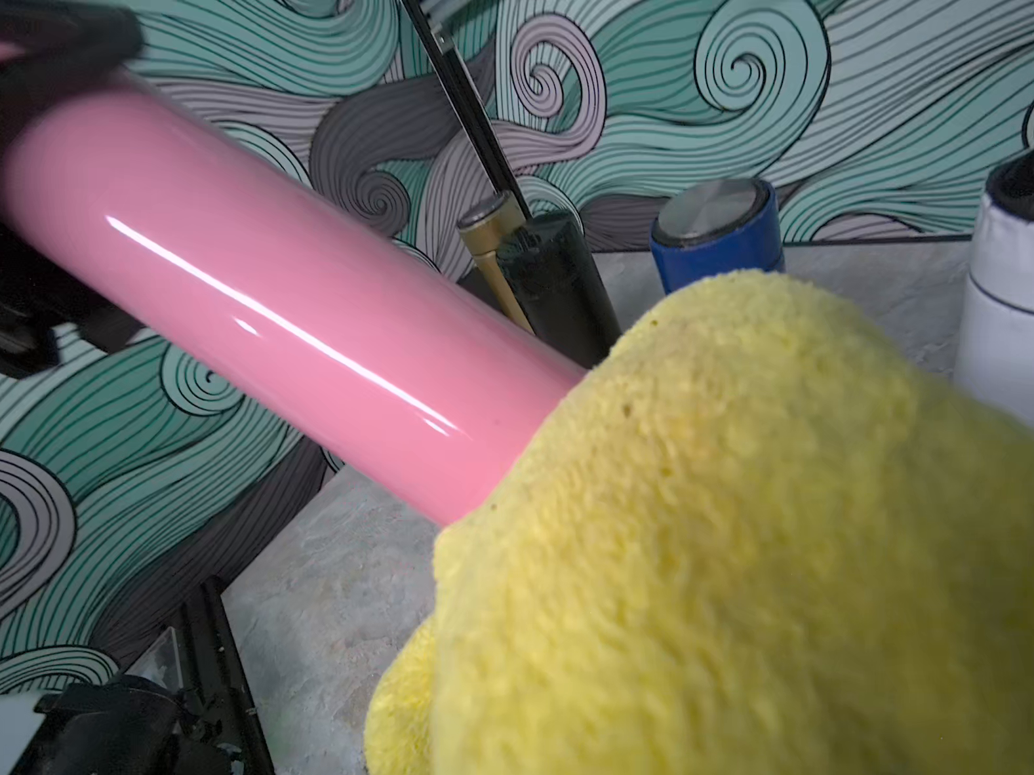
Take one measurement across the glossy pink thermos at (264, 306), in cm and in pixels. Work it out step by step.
Real size ≈ 5.4 cm
Edge pixels: (219, 374), (333, 205)
Size in pixels = √((333 − 219)² + (374 − 205)²) = 204 px
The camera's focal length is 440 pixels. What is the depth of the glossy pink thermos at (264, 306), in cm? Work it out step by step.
Depth = focal length × real size ÷ size in pixels = 440 × 5.4 ÷ 204 = 11.6 cm
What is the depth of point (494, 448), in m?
0.106
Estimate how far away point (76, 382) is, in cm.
50.5
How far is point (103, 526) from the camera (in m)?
0.544
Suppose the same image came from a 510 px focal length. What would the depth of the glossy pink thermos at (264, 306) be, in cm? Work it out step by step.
Depth = focal length × real size ÷ size in pixels = 510 × 5.4 ÷ 204 = 13.5 cm
